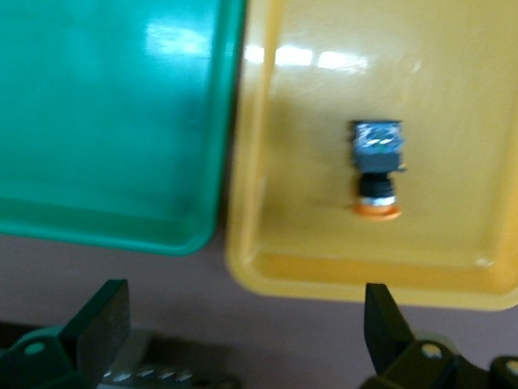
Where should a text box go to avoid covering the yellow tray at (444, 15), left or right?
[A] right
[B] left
[B] left
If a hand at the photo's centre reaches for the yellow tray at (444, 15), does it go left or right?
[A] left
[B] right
[B] right
